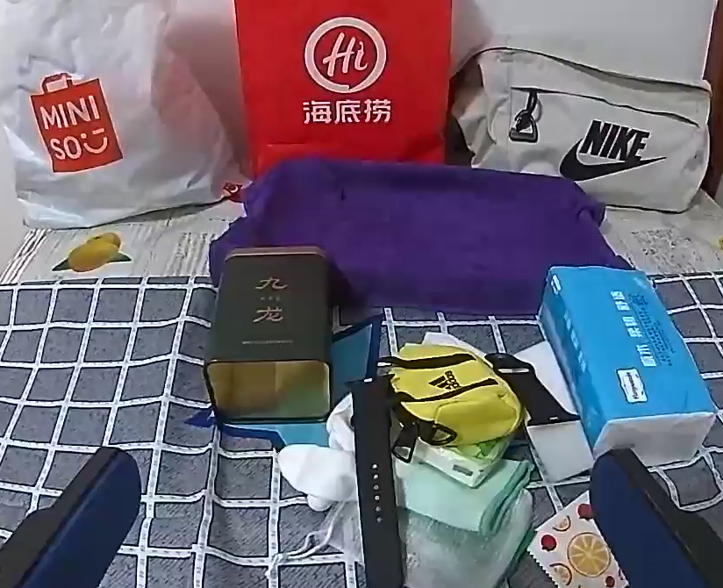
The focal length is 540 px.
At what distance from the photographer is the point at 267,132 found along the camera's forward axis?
58.7cm

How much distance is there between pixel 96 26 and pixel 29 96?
10.2 cm

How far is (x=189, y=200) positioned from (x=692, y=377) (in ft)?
1.665

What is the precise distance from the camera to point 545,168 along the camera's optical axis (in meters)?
0.586

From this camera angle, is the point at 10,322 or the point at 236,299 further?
the point at 10,322

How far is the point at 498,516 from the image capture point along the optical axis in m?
0.279

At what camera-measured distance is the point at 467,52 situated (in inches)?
26.06

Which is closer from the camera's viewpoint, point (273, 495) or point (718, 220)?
point (273, 495)

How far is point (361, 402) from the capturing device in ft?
1.069

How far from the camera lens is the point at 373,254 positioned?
0.506 metres

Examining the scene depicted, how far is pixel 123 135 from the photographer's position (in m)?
0.472

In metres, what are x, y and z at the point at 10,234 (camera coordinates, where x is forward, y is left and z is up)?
(0.718, 0.553, 0.094)

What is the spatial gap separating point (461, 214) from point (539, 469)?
316 millimetres

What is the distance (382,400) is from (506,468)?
89mm

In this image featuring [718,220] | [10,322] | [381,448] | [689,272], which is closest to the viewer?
[381,448]

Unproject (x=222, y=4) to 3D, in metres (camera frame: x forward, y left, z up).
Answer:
(0.584, 0.173, 0.358)

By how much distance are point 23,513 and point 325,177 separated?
450mm

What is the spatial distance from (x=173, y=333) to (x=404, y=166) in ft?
1.051

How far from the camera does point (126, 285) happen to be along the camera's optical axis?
1.438 ft

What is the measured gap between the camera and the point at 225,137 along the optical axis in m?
0.593

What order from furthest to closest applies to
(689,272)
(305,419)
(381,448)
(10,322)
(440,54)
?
(440,54) > (689,272) > (10,322) > (305,419) > (381,448)

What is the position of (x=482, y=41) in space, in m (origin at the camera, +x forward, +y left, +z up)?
(0.657, -0.162, 0.340)
